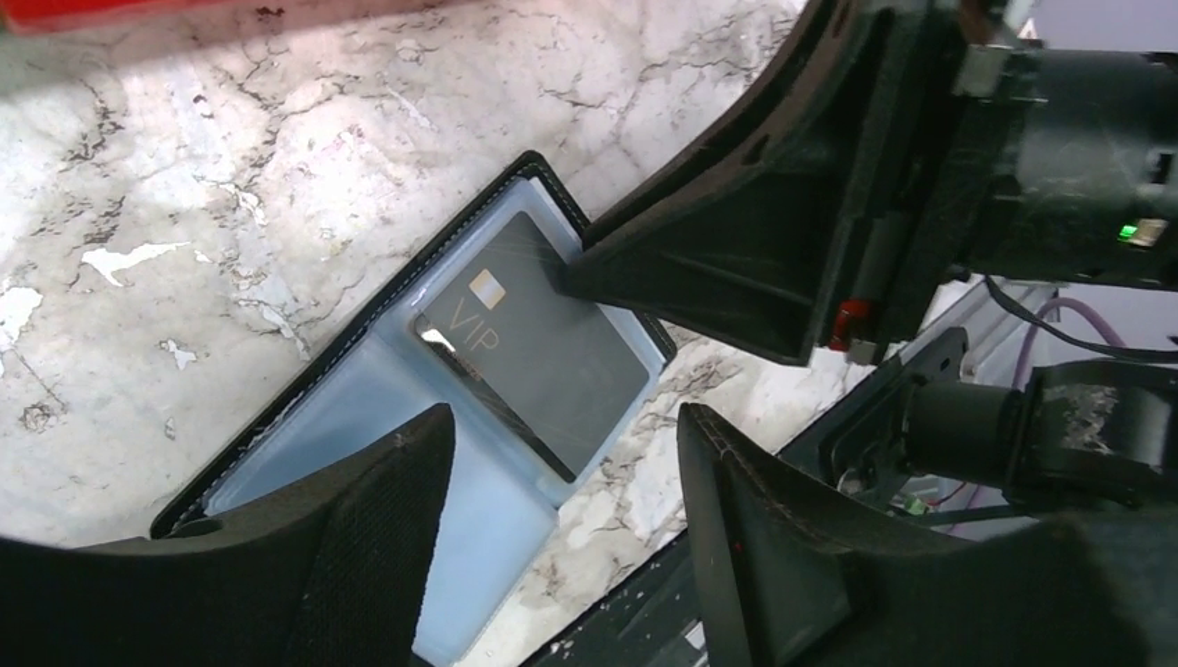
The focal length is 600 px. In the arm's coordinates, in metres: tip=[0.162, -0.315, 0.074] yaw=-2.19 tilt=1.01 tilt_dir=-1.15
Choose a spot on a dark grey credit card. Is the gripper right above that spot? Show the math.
Dark grey credit card: at (542, 349)
Going straight down, the gripper lands at: (464, 392)
Error right in the picture ≈ 0.028 m
Error up in the picture ≈ 0.013 m
Picture right, in the arm's axes = (cos(yaw), sin(yaw)) = (cos(-2.19), sin(-2.19)) = (-0.580, -0.814)
Picture up, in the arm's axes = (-sin(yaw), cos(yaw)) = (0.814, -0.580)
Move = error right × picture right + error up × picture up = 0.028 × (-0.580, -0.814) + 0.013 × (0.814, -0.580) = (-0.006, -0.030) m
New position = tip + move = (0.162, -0.315) + (-0.006, -0.030) = (0.156, -0.345) m
Length of the move = √((-0.006)² + (-0.030)²) = 0.031 m
Lined up (within 0.02 m)? 0.031 ≥ 0.02, so no
